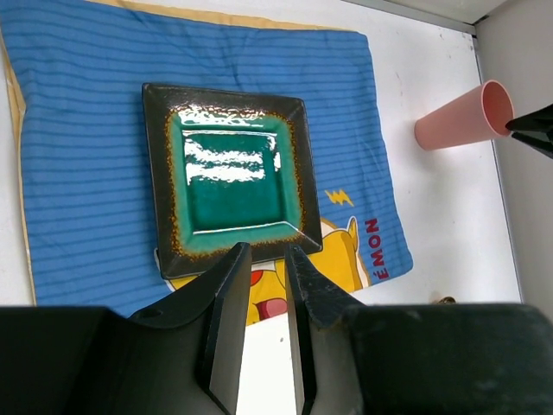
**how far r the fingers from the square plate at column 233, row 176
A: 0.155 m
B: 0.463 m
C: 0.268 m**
C

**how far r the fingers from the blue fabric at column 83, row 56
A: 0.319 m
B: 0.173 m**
A

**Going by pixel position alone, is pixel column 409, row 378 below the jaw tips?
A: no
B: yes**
B

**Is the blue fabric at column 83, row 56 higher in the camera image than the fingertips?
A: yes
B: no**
A

